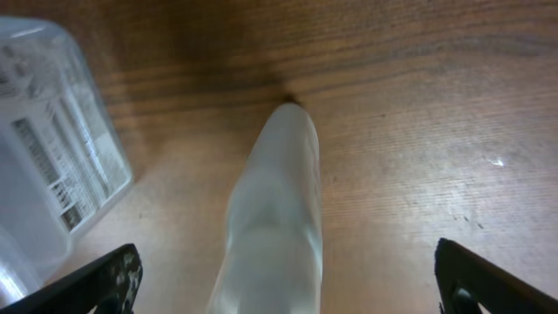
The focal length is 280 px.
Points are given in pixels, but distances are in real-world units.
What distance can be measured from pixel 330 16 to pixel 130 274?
144mm

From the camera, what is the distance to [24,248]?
112 mm

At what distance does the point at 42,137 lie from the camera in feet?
0.422

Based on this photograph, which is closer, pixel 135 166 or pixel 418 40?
pixel 418 40

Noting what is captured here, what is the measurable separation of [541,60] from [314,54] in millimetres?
116

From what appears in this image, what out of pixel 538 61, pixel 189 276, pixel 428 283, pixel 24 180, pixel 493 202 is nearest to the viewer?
pixel 24 180

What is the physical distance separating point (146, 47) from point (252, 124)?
2.97 inches

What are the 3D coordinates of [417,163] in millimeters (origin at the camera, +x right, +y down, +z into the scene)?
(87, 5, 173)

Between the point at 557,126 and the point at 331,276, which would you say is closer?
the point at 557,126

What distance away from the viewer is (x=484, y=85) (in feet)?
0.498

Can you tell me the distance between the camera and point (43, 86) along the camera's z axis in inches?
5.32

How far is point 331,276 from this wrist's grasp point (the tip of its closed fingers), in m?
0.142

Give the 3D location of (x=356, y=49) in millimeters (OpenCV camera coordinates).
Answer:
(43, -57, 151)

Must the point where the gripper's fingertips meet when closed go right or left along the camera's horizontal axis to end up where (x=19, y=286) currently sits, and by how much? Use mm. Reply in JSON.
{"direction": "left", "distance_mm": 101}

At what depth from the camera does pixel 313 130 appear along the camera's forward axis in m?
0.168

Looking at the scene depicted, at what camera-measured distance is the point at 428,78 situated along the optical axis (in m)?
0.153

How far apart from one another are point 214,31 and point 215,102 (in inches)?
1.56

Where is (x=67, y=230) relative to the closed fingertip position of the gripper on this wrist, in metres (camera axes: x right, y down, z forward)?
(-0.099, 0.001, 0.038)

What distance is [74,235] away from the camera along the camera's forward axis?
137 millimetres

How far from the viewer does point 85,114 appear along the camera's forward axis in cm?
15.9

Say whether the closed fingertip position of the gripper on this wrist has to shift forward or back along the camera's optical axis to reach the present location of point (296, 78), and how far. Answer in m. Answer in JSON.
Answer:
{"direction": "forward", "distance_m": 0.066}

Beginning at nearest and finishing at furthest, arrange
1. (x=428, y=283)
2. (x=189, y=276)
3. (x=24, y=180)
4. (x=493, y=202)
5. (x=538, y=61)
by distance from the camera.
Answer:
(x=24, y=180)
(x=538, y=61)
(x=493, y=202)
(x=428, y=283)
(x=189, y=276)

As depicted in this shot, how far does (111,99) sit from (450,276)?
19.6cm

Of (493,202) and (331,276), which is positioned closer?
(493,202)

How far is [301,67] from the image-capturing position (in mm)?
158

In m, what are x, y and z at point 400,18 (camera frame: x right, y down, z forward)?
(0.063, -0.070, 0.143)

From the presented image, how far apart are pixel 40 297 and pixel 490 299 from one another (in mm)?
100
